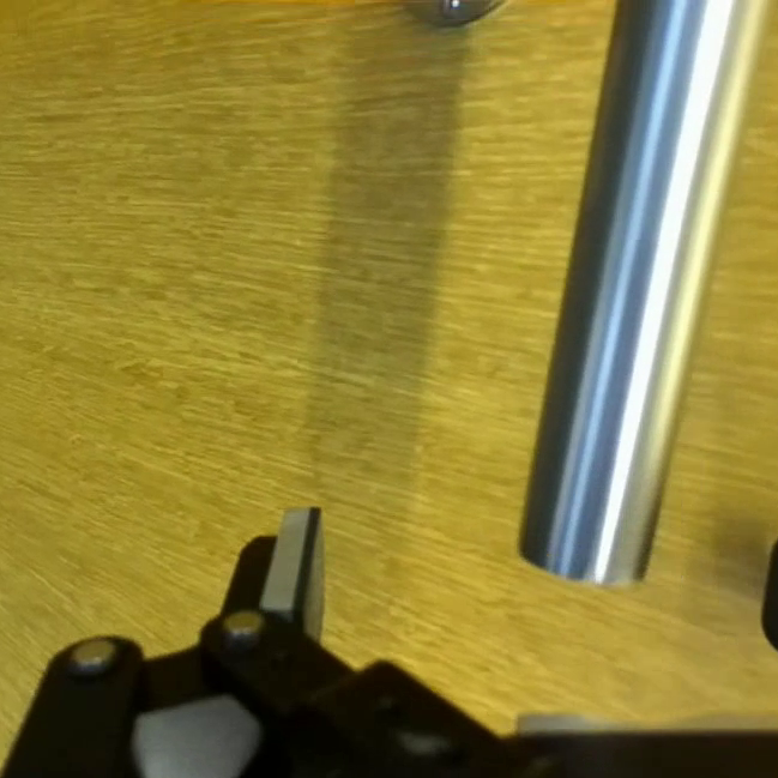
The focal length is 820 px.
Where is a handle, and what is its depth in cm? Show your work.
Position in the image: (646, 287)
Edge pixels: (569, 270), (699, 296)
Size in the image = sqrt((699 - 569)**2 + (296 - 270)**2) = 133 px
Real size ~ 1.7 cm
Distance = focal length * real size / size in the image = 820 * 1.7 / 133 = 10.5 cm
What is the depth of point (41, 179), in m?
0.332
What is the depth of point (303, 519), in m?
0.147
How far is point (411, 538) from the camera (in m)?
0.210
